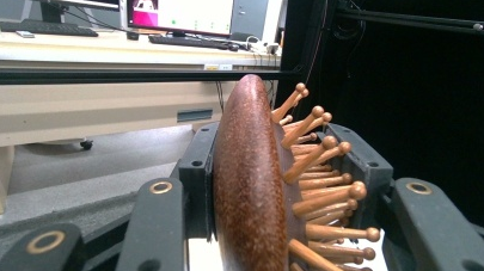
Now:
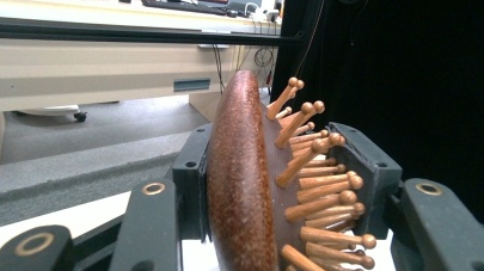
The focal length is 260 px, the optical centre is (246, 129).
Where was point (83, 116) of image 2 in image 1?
[89, 144]
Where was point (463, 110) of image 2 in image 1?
[457, 144]
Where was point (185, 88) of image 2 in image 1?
[188, 119]
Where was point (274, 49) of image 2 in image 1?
[274, 81]
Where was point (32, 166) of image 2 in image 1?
[38, 196]
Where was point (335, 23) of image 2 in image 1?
[331, 57]
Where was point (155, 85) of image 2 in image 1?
[160, 116]
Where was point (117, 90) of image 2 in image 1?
[123, 121]
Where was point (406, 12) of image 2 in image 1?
[399, 49]
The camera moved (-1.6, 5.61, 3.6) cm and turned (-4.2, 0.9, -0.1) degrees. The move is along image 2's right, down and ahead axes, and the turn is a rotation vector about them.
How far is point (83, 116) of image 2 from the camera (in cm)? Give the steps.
In image 1: (89, 144)
Lens distortion: small
Corrected for the turn = (89, 144) rotated by (4.2, -0.9, 0.1) degrees = (84, 125)
Shift in y = 125 - 116 = 9 px, too small to triangulate
Depth by eye ≈ 161.0 cm
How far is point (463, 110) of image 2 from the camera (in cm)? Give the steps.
In image 1: (457, 144)
Lens distortion: small
Corrected for the turn = (457, 144) rotated by (4.2, -0.9, 0.1) degrees = (450, 125)
Shift in y = 125 - 110 = 15 px
Pixels from centre = 125 - 129 = -4 px
Depth = (focal length * move down - pixels from centre * move ahead) / shift = (260 * 5.61 - (-4) * 3.6) / 15 = (1458.6 - (-14.4)) / 15 = 1473 / 15 = 98.2 cm
